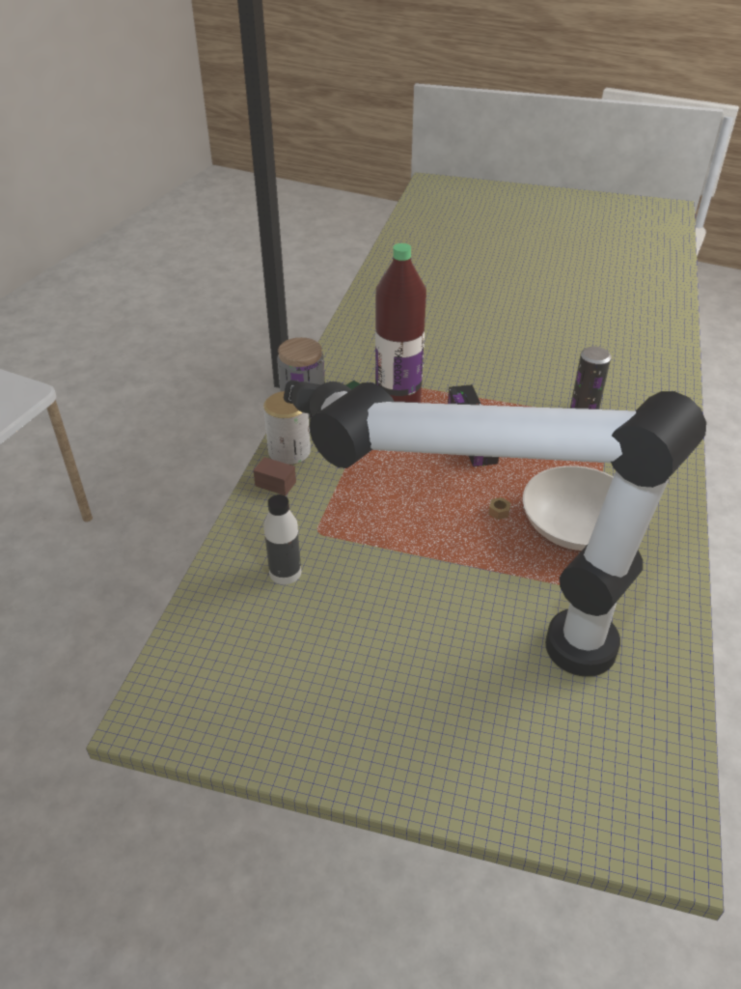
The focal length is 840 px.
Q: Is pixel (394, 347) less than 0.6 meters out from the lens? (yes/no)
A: No
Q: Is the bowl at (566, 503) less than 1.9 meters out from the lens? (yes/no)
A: Yes
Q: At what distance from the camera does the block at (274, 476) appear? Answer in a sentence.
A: That's 1.39 meters.
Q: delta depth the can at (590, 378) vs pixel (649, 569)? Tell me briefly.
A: 0.20 meters behind.
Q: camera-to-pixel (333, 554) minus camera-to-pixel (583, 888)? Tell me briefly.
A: -0.39 meters, approximately.
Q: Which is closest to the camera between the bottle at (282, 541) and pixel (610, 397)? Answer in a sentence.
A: It looks like the bottle at (282, 541) is nearer.
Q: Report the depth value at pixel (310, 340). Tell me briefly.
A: Roughly 1.52 meters.
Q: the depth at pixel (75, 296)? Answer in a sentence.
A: It's about 3.44 meters away.
